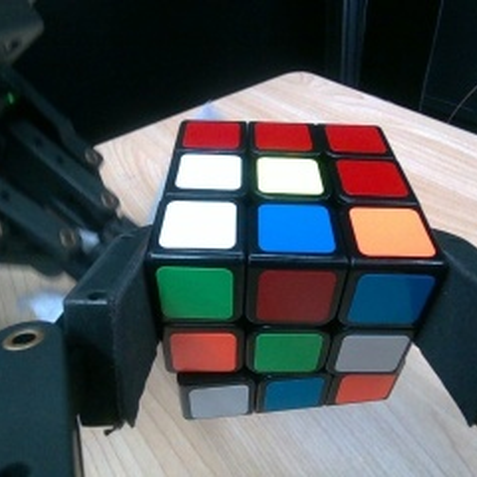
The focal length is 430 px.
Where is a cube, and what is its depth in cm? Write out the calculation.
Pixel: (289, 247)
Opposite edges: (148, 270), (446, 270)
Span in pixels = 446 - 148 = 298 px
True span ~ 5.2 cm
Depth = focal length * true span / span in pixels = 430 * 5.2 / 298 = 7.5 cm
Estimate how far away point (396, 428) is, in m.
0.202
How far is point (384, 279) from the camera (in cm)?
7.5
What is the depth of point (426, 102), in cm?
144.1
